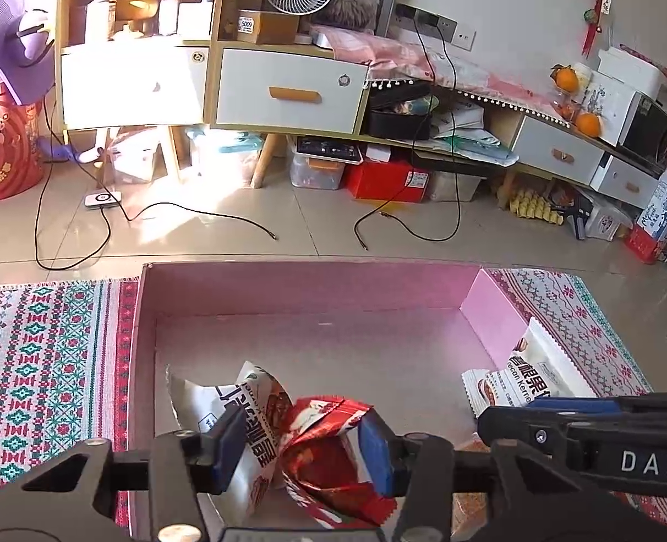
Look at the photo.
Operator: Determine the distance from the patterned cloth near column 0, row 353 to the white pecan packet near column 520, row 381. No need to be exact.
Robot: 32 cm
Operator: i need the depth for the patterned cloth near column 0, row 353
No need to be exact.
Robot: 20 cm
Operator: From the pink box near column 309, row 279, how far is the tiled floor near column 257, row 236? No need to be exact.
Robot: 71 cm
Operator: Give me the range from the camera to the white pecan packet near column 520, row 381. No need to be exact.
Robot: 21 cm
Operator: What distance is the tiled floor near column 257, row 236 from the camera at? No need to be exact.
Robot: 96 cm
